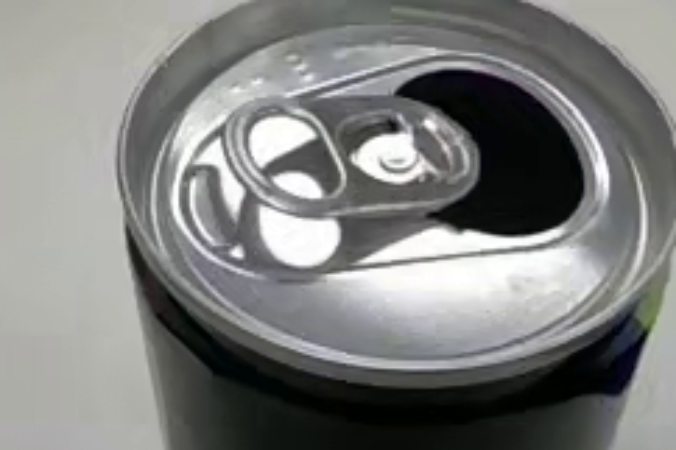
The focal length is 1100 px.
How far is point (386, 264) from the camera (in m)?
0.09
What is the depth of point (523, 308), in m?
0.09
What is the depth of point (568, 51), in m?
0.11
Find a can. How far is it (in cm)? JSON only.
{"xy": [398, 403], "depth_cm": 8.6}
